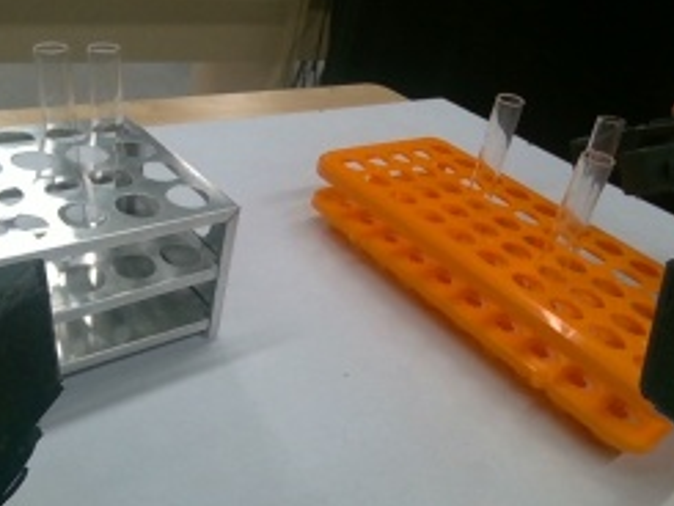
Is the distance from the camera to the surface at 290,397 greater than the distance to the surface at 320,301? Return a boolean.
False
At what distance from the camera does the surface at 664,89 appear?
Roughly 112 cm
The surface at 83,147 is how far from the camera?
Roughly 26 cm
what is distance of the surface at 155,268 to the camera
Roughly 25 cm
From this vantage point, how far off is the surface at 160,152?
Roughly 28 cm
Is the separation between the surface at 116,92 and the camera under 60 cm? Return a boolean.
True
